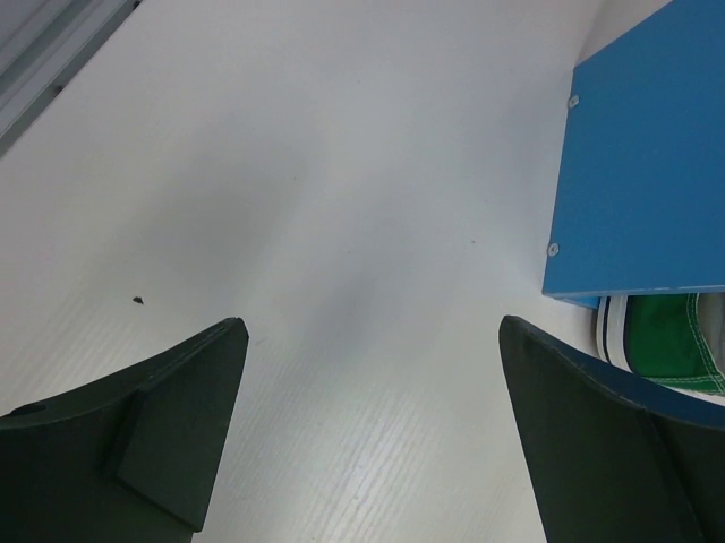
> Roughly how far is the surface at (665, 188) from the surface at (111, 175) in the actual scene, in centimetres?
That's roughly 33.1 centimetres.
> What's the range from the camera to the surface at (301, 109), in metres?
Its depth is about 0.297 metres.
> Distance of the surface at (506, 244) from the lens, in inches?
Maybe 13.3 inches.
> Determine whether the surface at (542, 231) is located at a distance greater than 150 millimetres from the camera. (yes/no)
Yes
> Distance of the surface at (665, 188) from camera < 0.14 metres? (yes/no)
No
